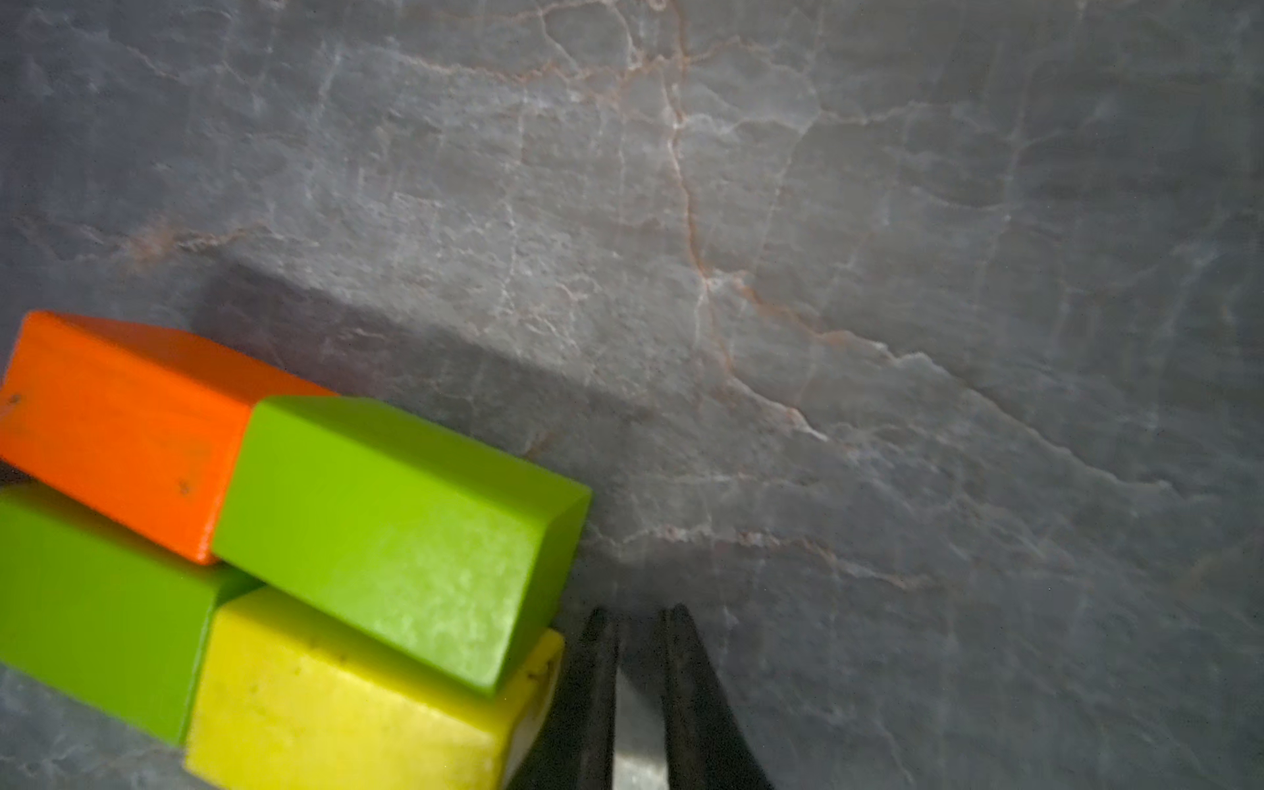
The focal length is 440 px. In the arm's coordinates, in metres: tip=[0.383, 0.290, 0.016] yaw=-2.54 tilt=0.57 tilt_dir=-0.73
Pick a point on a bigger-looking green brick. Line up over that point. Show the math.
Bigger-looking green brick: at (401, 525)
Going straight down, the gripper lands at: (638, 629)
Offset right in the picture: about -0.036 m
Offset up in the picture: about 0.027 m
Picture right, in the arm's axes = (cos(yaw), sin(yaw)) = (cos(-2.54), sin(-2.54)) = (-0.824, -0.566)
Picture up, in the arm's axes = (-sin(yaw), cos(yaw)) = (0.566, -0.824)
Move = offset right * picture right + offset up * picture up = -0.036 * (-0.824, -0.566) + 0.027 * (0.566, -0.824) = (0.045, -0.002) m
New position = tip + move = (0.383, 0.290) + (0.045, -0.002) = (0.428, 0.288) m
Length of the move = sqrt(0.045^2 + (-0.002)^2) = 0.045 m
Lined up to begin with (within 0.02 m)? 0.045 >= 0.02, so no
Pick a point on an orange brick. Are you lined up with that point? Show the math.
Orange brick: at (125, 401)
Going straight down, the gripper lands at: (638, 629)
Offset right in the picture: about -0.095 m
Offset up in the picture: about 0.046 m
Picture right, in the arm's axes = (cos(yaw), sin(yaw)) = (cos(-2.54), sin(-2.54)) = (-0.824, -0.566)
Picture up, in the arm's axes = (-sin(yaw), cos(yaw)) = (0.566, -0.824)
Move = offset right * picture right + offset up * picture up = -0.095 * (-0.824, -0.566) + 0.046 * (0.566, -0.824) = (0.104, 0.016) m
New position = tip + move = (0.383, 0.290) + (0.104, 0.016) = (0.487, 0.306) m
Length of the move = sqrt(0.104^2 + 0.016^2) = 0.105 m
Lined up (within 0.02 m)? 0.105 >= 0.02, so no
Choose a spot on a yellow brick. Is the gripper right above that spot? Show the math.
Yellow brick: at (318, 711)
Going straight down, the gripper lands at: (638, 629)
Offset right in the picture: about -0.051 m
Offset up in the picture: about -0.003 m
Picture right, in the arm's axes = (cos(yaw), sin(yaw)) = (cos(-2.54), sin(-2.54)) = (-0.824, -0.566)
Picture up, in the arm's axes = (-sin(yaw), cos(yaw)) = (0.566, -0.824)
Move = offset right * picture right + offset up * picture up = -0.051 * (-0.824, -0.566) + (-0.003) * (0.566, -0.824) = (0.040, 0.031) m
New position = tip + move = (0.383, 0.290) + (0.040, 0.031) = (0.423, 0.321) m
Length of the move = sqrt(0.040^2 + 0.031^2) = 0.051 m
Lined up (within 0.02 m)? 0.051 >= 0.02, so no
